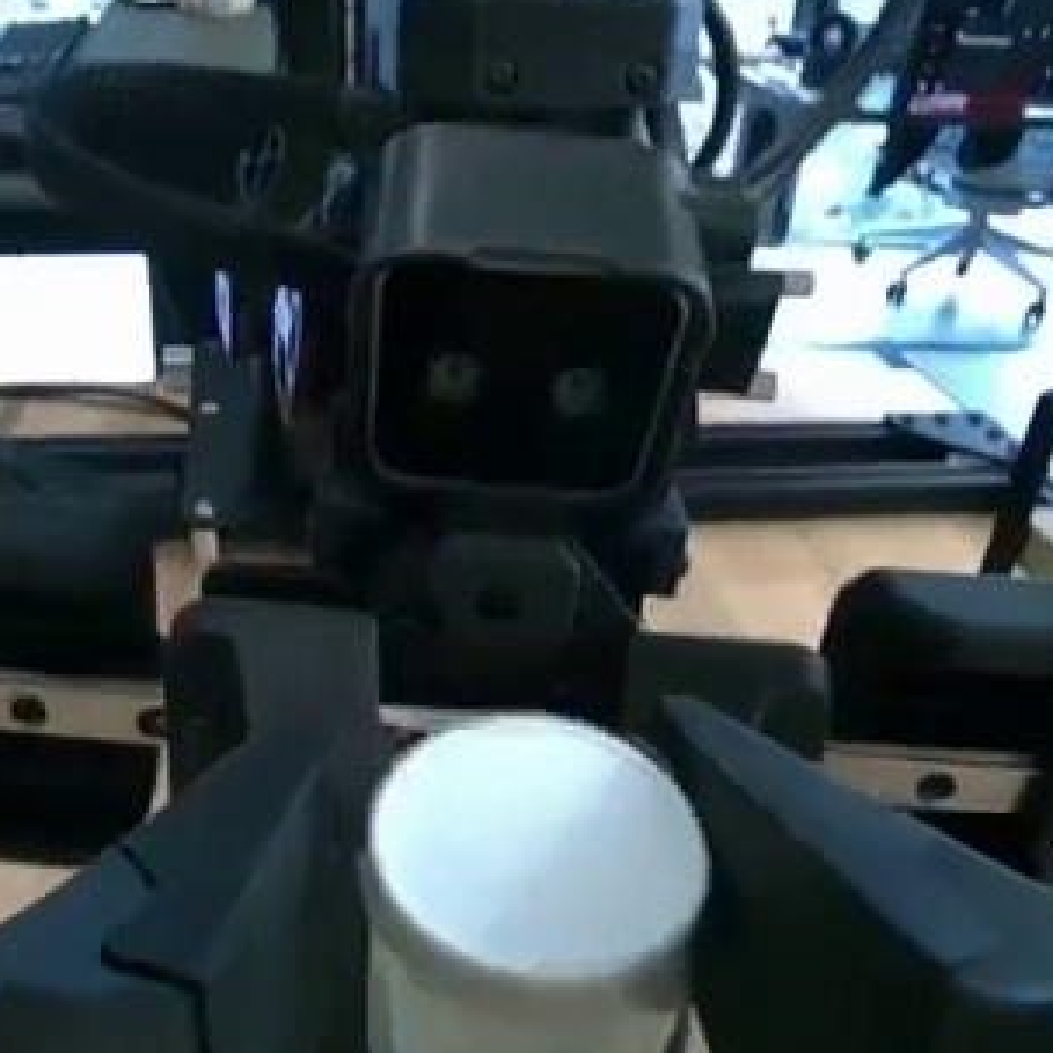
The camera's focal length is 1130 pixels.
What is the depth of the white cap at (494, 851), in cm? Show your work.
Actual span ≈ 2.6 cm
Edge pixels: (370, 851), (703, 851)
Apparent span = 703 − 370 = 333 px
Depth = focal length × actual span ÷ apparent span = 1130 × 2.6 ÷ 333 = 8.8 cm
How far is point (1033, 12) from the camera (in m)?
1.898
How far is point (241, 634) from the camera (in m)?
0.155
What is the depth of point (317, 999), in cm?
9.4
